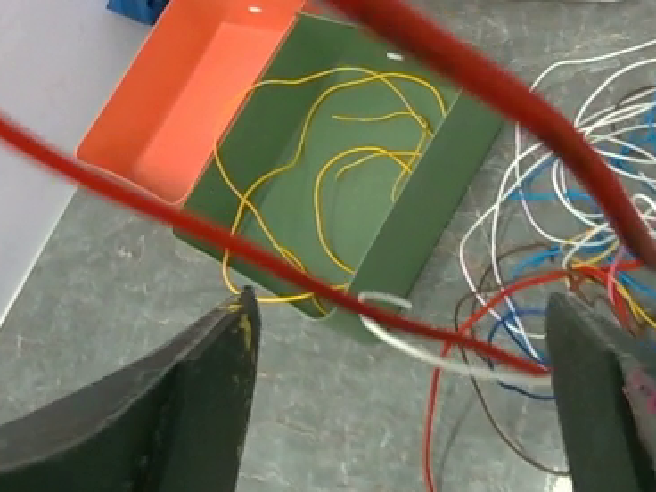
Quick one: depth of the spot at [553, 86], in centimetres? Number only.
45.2

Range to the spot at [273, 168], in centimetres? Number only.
57.6

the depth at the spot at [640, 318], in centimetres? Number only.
35.9

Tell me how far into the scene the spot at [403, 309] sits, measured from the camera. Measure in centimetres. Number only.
45.3

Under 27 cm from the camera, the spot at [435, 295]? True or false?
False

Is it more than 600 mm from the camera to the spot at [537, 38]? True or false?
False

